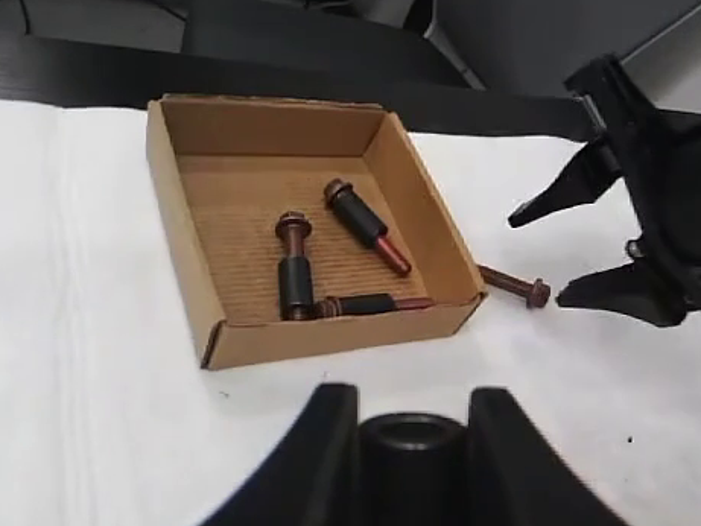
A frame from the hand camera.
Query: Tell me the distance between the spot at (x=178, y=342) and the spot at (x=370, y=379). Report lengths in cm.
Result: 9.9
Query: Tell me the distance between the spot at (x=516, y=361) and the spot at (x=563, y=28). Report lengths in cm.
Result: 67.2
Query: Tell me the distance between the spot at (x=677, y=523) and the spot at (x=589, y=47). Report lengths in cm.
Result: 68.0
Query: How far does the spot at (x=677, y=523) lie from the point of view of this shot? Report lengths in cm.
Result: 40.1
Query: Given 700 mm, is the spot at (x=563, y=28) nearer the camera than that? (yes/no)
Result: No.
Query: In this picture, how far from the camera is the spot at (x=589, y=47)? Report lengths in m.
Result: 0.926
